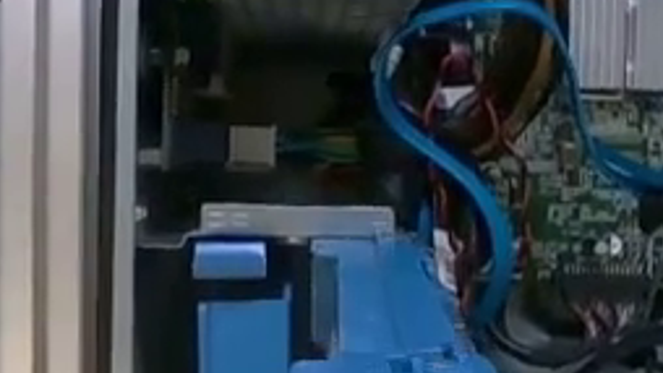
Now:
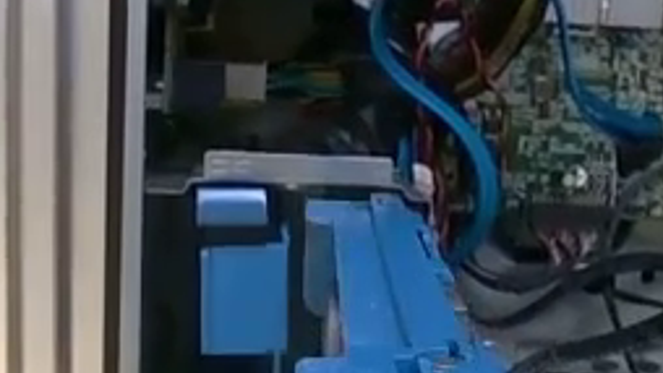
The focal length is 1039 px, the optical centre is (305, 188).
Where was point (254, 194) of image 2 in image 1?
[253, 246]
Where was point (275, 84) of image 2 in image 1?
[285, 148]
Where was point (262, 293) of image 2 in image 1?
[263, 348]
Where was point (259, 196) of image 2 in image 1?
[258, 249]
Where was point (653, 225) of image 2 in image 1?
out of view
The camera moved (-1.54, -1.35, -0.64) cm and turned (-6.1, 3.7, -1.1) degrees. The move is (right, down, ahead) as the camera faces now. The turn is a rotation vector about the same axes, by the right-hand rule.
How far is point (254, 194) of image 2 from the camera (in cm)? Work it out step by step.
In image 1: (253, 246)
Lens distortion: small
Corrected for the turn = (253, 246) rotated by (6.1, -3.7, 1.1) degrees = (185, 134)
Shift in x = 185 - 254 = -69 px
Pixels from centre = 185 - 305 = -120 px
Depth = (focal length * move right - pixels from centre * move ahead) / shift = (1039 * (-1.54) - (-120) * (-0.64)) / (-69) = (-1600.06 - 76.8) / (-69) = -1676.86 / (-69) = 24.3 cm
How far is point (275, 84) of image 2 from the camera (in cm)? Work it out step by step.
In image 1: (285, 148)
Lens distortion: small
Corrected for the turn = (285, 148) rotated by (6.1, -3.7, 1.1) degrees = (219, 35)
Shift in x = 219 - 275 = -56 px
Pixels from centre = 219 - 305 = -86 px
Depth = (focal length * move right - pixels from centre * move ahead) / shift = (1039 * (-1.54) - (-86) * (-0.64)) / (-56) = (-1600.06 - 55.04) / (-56) = -1655.1 / (-56) = 29.6 cm
